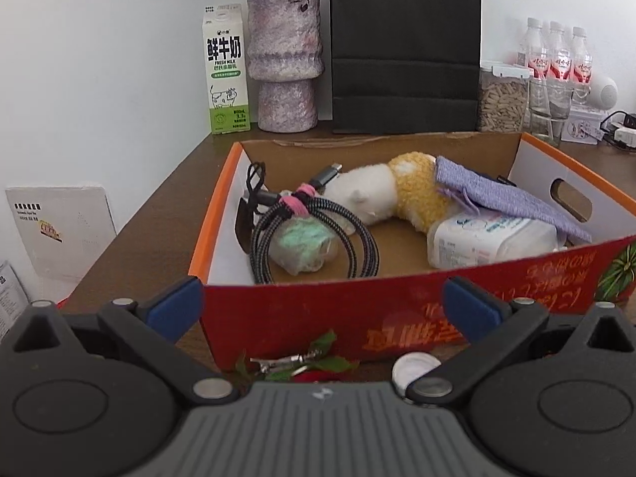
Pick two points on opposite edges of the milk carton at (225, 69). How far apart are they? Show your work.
Physical span ~ 7.1 cm
Edge pixels: (205, 70), (246, 68)
Apparent span = sqrt((246 - 205)**2 + (70 - 68)**2) = 41 px
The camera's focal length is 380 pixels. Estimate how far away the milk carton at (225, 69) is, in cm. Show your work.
Depth = focal length * physical span / apparent span = 380 * 7.1 / 41 = 65.8 cm
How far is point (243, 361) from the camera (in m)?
0.187
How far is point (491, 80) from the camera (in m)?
0.596
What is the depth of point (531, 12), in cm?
63.4
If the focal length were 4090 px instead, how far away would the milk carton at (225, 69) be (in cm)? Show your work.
Depth = focal length * physical span / apparent span = 4090 * 7.1 / 41 = 708.3 cm
